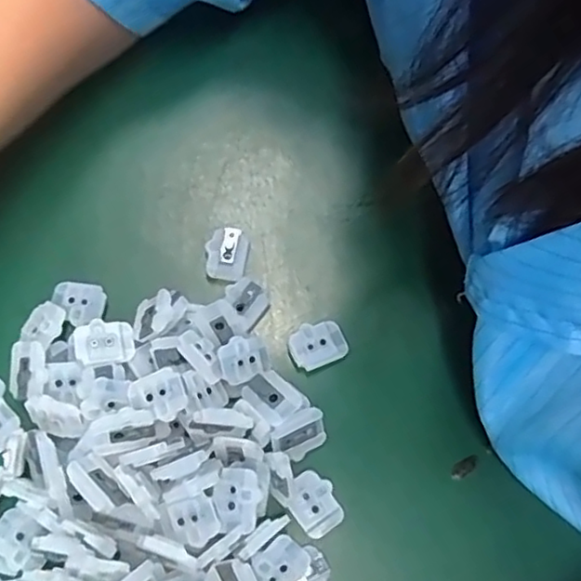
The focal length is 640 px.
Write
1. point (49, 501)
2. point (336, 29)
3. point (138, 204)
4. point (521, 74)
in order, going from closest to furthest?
point (521, 74) < point (49, 501) < point (138, 204) < point (336, 29)

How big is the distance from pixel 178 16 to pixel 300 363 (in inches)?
6.49

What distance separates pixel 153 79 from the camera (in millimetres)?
287

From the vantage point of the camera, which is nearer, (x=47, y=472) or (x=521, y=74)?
(x=521, y=74)

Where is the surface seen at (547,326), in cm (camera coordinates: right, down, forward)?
(7.2, 1.0, 18.5)

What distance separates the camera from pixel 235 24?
0.30 m

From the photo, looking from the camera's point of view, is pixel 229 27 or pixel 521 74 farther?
pixel 229 27

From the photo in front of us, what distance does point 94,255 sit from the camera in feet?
0.85

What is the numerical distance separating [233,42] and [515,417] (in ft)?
0.67

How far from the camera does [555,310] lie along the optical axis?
0.18 meters

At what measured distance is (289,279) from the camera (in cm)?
26.1

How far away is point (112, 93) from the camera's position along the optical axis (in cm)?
28.0

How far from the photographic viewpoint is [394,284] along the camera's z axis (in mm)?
263

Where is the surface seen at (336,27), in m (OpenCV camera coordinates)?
(0.021, -0.120, 0.298)

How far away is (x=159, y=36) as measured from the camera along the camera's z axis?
0.29 m

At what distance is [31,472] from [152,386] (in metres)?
0.06

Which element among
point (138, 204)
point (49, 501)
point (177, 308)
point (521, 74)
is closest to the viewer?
point (521, 74)

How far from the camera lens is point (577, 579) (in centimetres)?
22.8

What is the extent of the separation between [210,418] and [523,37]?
0.15m

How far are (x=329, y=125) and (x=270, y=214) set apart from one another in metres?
0.05

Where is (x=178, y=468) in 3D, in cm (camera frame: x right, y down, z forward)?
(-3.8, 6.1, 21.5)

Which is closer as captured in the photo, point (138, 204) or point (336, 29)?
point (138, 204)
